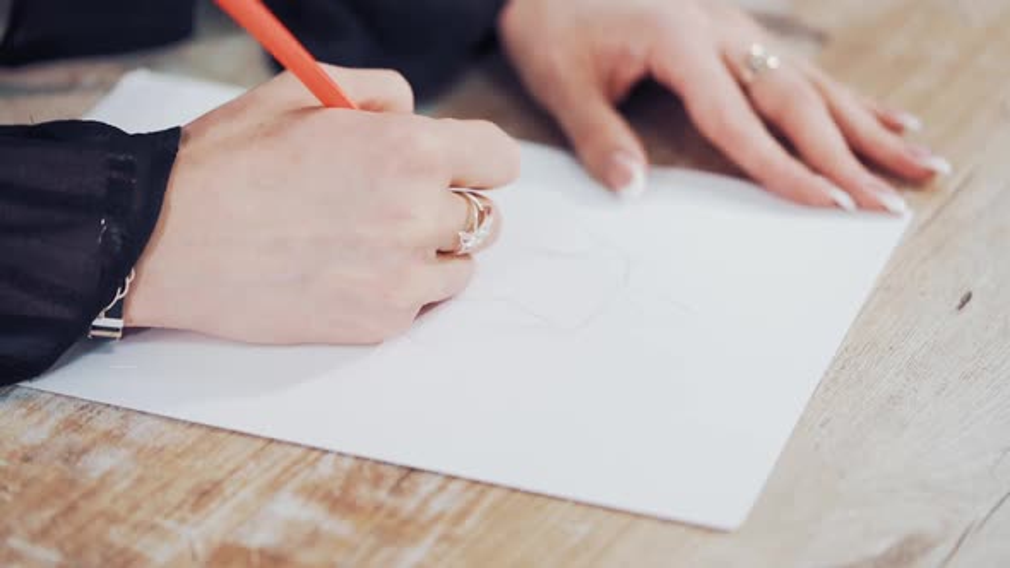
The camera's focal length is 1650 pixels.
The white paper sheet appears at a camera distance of four hundred forty-nine millimetres.
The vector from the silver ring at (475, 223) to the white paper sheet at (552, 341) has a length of forty millimetres.
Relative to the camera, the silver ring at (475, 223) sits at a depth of four hundred fifty-eight millimetres.
